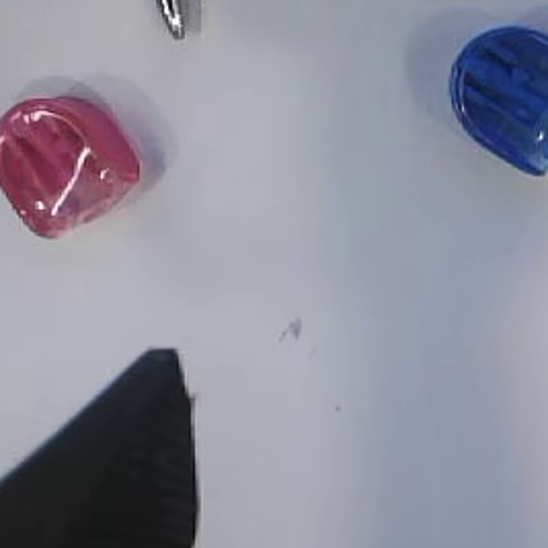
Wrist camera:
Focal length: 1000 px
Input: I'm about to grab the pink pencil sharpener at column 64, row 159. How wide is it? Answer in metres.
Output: 0.039 metres
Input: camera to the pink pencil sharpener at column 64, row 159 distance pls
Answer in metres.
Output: 0.304 metres
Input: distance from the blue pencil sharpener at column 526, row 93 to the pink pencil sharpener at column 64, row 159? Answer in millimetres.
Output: 140 millimetres
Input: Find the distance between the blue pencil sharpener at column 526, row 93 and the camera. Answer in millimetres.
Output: 280 millimetres
